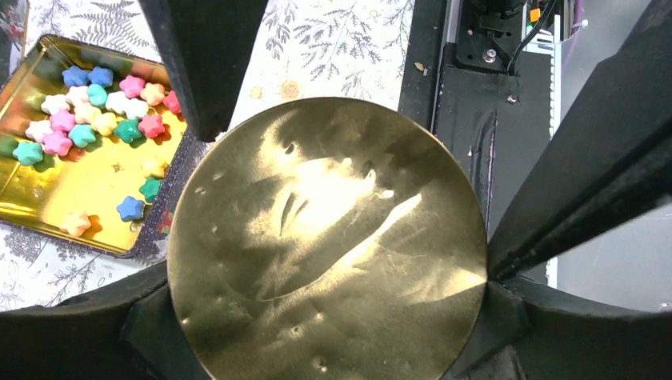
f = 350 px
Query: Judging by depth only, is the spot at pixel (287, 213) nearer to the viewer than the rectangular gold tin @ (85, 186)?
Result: Yes.
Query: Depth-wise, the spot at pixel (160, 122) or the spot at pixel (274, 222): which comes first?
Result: The spot at pixel (274, 222).
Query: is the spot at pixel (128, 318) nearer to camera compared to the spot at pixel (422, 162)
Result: Yes.
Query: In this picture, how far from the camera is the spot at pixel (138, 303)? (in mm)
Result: About 73 millimetres.
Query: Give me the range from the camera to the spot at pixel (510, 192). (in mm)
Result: About 336 millimetres.
